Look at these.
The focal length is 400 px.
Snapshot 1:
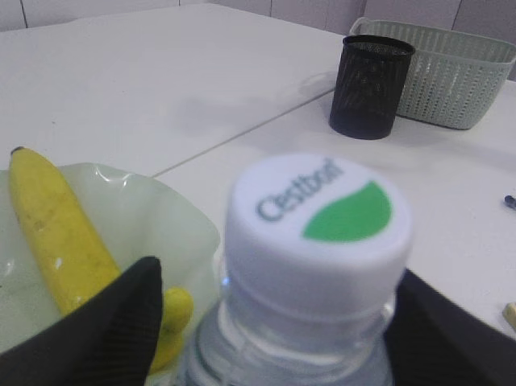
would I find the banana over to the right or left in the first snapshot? Left.
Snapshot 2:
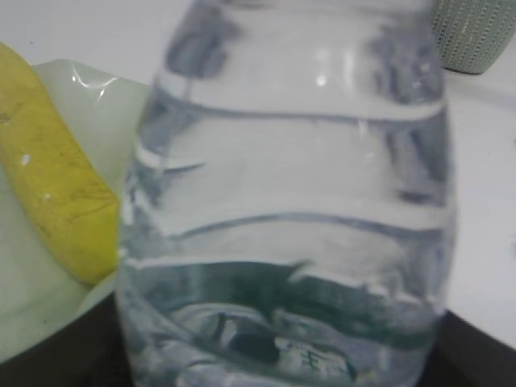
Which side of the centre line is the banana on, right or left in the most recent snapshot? Left.
